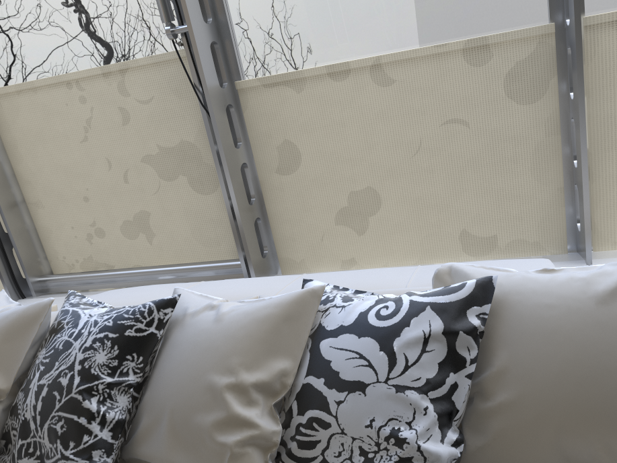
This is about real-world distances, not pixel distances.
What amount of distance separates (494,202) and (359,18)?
105cm

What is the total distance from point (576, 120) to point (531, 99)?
24cm

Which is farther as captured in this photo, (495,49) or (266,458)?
(495,49)

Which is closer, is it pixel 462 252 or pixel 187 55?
pixel 187 55

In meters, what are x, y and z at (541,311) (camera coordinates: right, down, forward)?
(0.54, 0.18, 1.38)

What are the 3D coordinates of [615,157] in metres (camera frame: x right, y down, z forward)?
(1.32, -0.32, 2.58)

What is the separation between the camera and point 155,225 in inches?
130

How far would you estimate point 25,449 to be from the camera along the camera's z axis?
164cm

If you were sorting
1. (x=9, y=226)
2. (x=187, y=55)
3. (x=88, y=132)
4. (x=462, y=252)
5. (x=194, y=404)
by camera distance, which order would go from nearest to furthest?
(x=194, y=404) → (x=187, y=55) → (x=462, y=252) → (x=88, y=132) → (x=9, y=226)

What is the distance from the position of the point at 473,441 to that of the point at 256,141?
195 centimetres

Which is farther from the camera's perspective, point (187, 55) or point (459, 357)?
point (187, 55)

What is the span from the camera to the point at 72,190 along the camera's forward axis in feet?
11.0

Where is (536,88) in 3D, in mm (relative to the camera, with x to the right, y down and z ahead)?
(974, -611, 2548)

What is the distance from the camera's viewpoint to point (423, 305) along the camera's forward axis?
1429 millimetres

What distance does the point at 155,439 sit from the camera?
154cm

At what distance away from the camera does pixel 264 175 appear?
303 cm

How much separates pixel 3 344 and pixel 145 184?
1554 millimetres

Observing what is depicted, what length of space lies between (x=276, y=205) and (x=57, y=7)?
4.92 ft

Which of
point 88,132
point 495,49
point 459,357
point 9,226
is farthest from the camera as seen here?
point 9,226

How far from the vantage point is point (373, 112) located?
2.76 metres

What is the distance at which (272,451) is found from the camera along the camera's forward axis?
1.42 meters

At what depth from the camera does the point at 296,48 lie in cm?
280

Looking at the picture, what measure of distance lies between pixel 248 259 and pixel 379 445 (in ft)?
5.69
